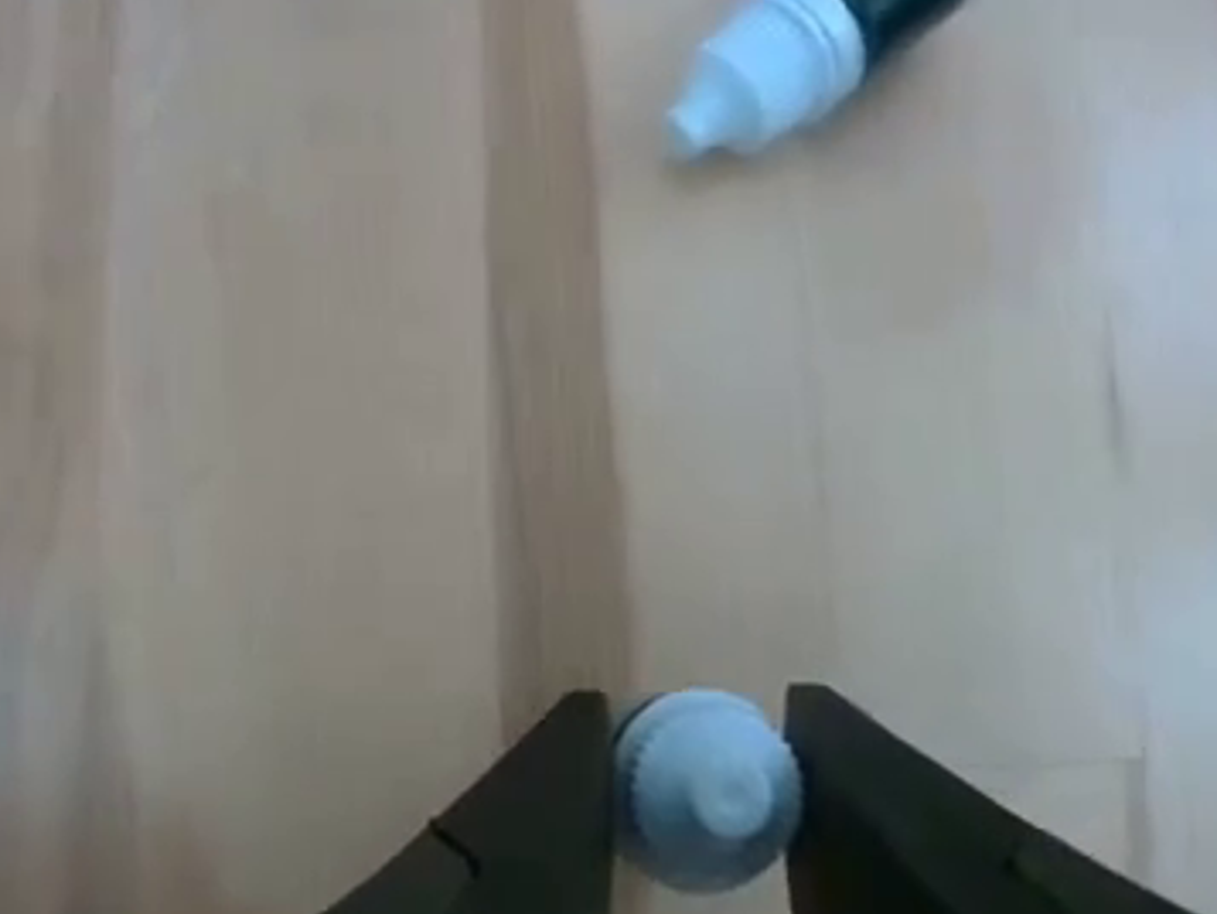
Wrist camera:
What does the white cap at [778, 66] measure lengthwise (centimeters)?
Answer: about 2.7 cm
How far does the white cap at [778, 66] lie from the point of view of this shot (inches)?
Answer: about 5.3 in
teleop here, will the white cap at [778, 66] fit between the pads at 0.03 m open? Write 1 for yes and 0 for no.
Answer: 1
